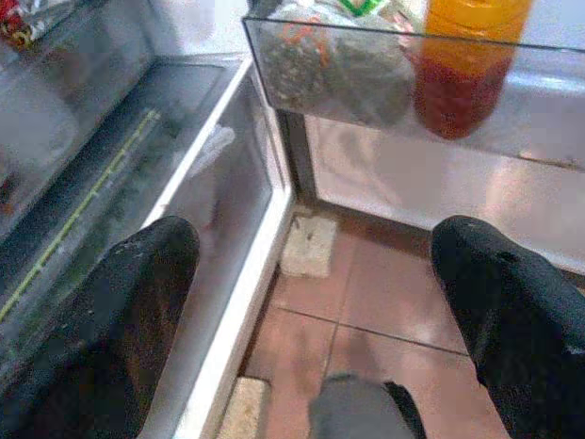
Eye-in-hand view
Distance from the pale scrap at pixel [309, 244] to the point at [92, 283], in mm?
Approximately 683 millimetres
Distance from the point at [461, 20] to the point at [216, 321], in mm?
Approximately 479 millimetres
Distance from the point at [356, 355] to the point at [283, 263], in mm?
Approximately 214 millimetres
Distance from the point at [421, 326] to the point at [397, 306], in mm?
Approximately 51 millimetres
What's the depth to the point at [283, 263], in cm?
Approximately 73.8 centimetres
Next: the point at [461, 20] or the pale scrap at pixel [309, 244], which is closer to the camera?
The point at [461, 20]
